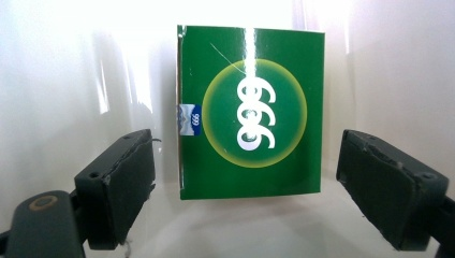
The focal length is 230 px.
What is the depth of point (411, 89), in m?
0.215
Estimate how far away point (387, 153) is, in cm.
7.5
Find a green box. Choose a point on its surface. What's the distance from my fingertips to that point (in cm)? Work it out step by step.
Where the fingertips would meet: pixel (245, 142), depth ≈ 11.2 cm
Green box: pixel (250, 70), depth ≈ 11.8 cm
Ahead = object depth - fingertip depth = 11.8 - 11.2 = 0.6 cm
Right of the fingertips ≈ 0.3 cm
Down from the fingertips ≈ -3.6 cm
Total distance = √(ahead² + right² + down²) = √(0.6² + 0.3² + (-3.6)²) = 3.7 cm
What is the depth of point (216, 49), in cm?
11.6
